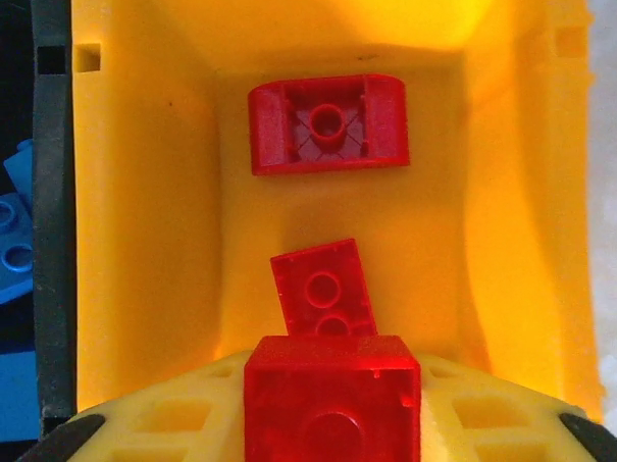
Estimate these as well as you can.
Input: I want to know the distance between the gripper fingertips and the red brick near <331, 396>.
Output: 1.9 cm
